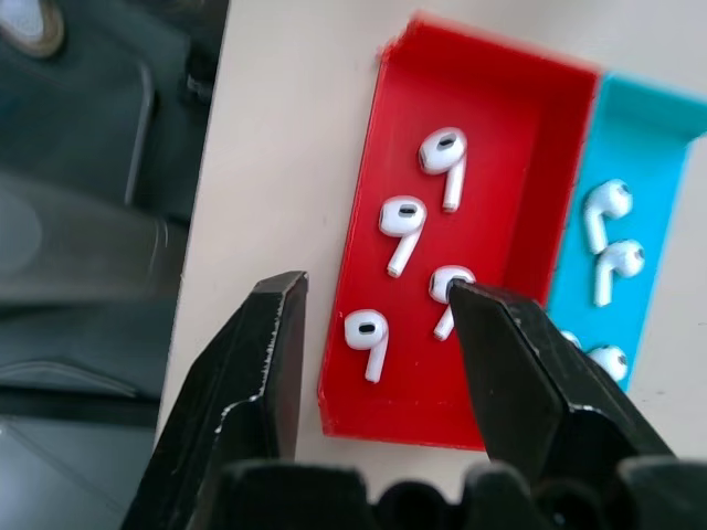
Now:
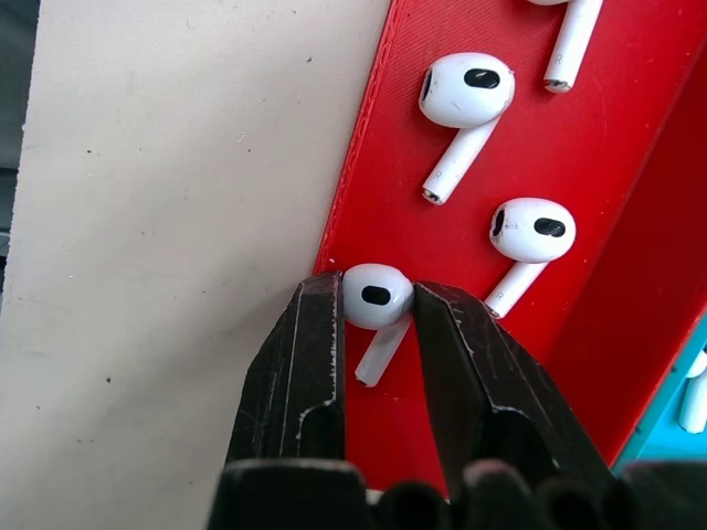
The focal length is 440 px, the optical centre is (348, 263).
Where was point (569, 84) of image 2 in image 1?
[456, 206]
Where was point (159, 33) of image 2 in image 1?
[245, 210]
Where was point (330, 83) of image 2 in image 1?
[333, 221]
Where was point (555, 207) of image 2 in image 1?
[463, 270]
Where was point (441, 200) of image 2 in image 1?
[397, 274]
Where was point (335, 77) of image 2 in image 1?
[335, 218]
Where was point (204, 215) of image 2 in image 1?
hidden
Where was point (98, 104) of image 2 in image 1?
[216, 248]
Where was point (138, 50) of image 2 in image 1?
[235, 219]
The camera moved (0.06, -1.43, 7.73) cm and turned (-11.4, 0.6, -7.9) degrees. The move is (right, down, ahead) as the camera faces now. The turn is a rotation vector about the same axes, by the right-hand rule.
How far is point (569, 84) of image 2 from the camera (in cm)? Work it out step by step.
Same point in image 1: (456, 206)
Lens distortion: small
Corrected for the turn = (456, 206) rotated by (11.4, -0.6, 7.9) degrees = (469, 130)
Disparity in x = 469 − 569 = -100 px
Pixels from centre = 469 − 348 = 121 px
Depth = (focal length × move right − pixels from centre × move ahead) / disparity = (440 × 0.06 − 121 × 7.73) / (-100) = (26.4 − 935.33) / (-100) = -908.93 / (-100) = 9.1 cm
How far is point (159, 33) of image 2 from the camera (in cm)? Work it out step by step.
Same point in image 1: (245, 210)
Lens distortion: small
Corrected for the turn = (245, 210) rotated by (11.4, -0.6, 7.9) degrees = (250, 103)
Disparity in x = 250 − 159 = 91 px
Pixels from centre = 250 − 348 = -98 px
Depth = (focal length × move right − pixels from centre × move ahead) / disparity = (440 × 0.06 − (-98) × 7.73) / 91 = (26.4 − (-757.54)) / 91 = 783.94 / 91 = 8.6 cm
